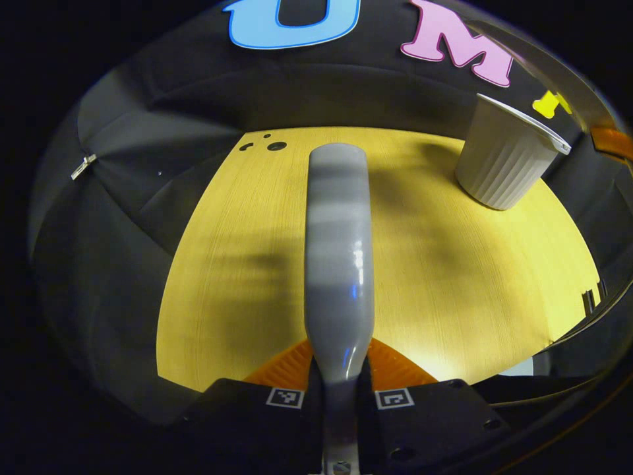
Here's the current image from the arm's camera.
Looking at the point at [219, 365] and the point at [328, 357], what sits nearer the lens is the point at [328, 357].
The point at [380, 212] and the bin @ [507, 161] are 0.28m apart.
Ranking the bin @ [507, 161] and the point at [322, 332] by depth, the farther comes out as the bin @ [507, 161].
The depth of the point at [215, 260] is 0.31m.
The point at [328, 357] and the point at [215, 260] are 0.28m apart.
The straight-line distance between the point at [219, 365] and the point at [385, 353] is 0.24m.
